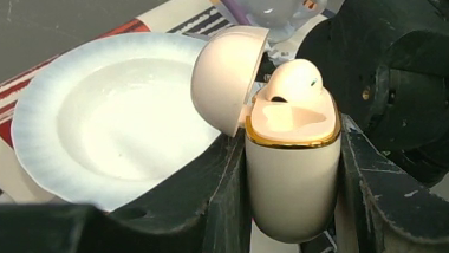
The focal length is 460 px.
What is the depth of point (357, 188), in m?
0.089
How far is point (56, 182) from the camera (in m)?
0.333
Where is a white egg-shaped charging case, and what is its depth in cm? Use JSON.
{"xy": [291, 119], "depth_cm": 10.7}
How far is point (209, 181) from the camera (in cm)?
9.2
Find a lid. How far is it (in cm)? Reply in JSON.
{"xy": [226, 69], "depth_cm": 10.4}
